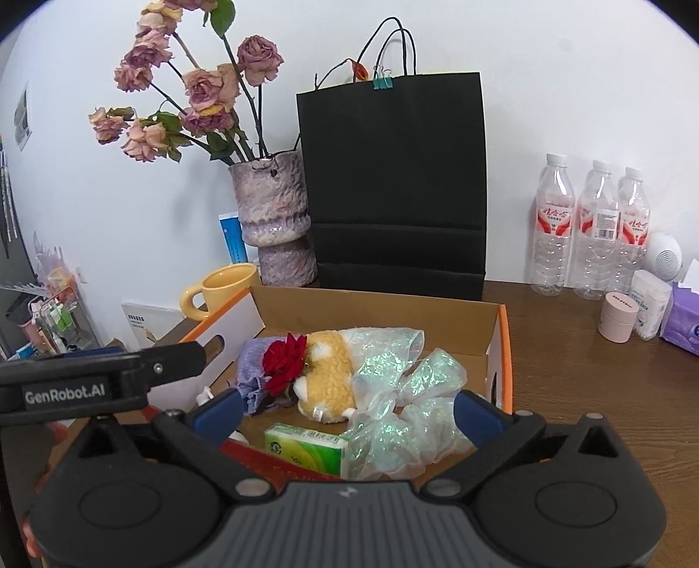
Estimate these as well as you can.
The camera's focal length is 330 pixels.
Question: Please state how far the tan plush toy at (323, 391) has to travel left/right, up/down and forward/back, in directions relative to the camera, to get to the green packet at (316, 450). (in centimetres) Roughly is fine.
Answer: left by 0 centimetres, down by 3 centimetres, back by 5 centimetres

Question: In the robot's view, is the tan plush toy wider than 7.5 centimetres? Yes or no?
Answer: no

